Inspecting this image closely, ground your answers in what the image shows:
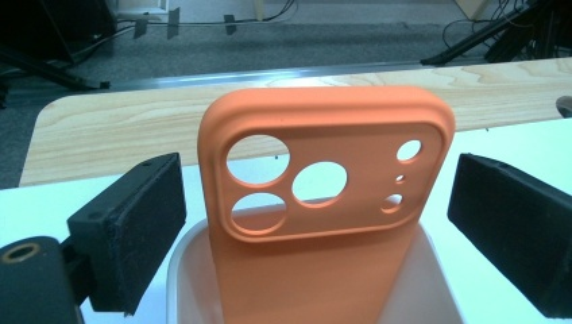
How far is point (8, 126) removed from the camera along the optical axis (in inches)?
38.60

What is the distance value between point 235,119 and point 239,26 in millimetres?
1472

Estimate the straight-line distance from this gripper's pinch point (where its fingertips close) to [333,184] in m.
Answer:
0.121

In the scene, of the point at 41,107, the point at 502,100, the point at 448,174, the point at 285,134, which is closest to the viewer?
the point at 285,134

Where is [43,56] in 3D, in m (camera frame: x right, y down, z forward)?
(-0.841, -0.369, 1.009)

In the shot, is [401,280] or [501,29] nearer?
[401,280]

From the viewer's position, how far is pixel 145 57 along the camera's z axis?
4.005 ft

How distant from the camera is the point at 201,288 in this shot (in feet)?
0.376

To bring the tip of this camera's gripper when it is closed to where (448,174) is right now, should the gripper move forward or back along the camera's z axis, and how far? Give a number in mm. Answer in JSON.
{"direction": "forward", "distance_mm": 133}

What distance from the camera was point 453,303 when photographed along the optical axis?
101 millimetres

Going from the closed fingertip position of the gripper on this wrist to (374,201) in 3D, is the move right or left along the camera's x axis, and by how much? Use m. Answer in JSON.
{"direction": "right", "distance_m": 0.019}

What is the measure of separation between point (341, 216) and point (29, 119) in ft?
4.227

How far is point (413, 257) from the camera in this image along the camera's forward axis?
117mm

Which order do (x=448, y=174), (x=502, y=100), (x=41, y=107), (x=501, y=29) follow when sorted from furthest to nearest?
1. (x=501, y=29)
2. (x=41, y=107)
3. (x=502, y=100)
4. (x=448, y=174)

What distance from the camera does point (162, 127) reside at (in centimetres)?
26.3

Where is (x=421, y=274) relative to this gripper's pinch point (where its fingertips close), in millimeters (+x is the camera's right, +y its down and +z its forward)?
(43, 42, 3)

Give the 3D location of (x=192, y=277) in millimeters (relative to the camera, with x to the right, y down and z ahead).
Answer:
(-35, 43, 109)

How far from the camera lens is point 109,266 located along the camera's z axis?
61 mm

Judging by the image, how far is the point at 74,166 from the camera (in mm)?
236

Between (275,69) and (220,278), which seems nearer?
(220,278)

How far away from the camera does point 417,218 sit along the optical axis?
0.101 m

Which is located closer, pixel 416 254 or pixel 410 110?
pixel 410 110

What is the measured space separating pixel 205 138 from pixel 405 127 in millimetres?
52

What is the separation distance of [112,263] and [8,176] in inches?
45.84

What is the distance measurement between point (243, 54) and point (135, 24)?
52.3 centimetres

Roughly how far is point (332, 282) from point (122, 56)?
1.391 metres

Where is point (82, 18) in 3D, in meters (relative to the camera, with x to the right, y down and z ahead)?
(-0.772, -0.548, 1.105)
